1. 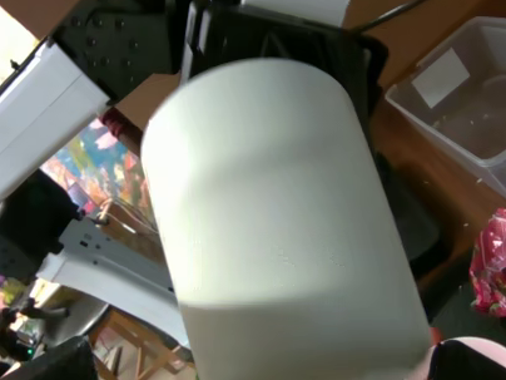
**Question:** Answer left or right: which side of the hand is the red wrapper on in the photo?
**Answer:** right

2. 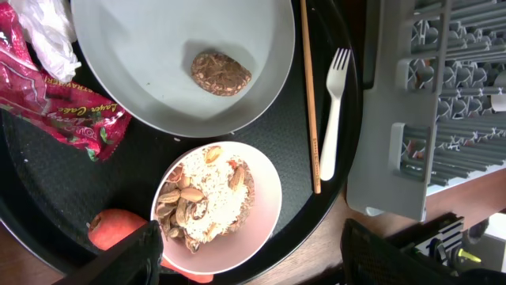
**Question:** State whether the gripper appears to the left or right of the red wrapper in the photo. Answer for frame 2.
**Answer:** right

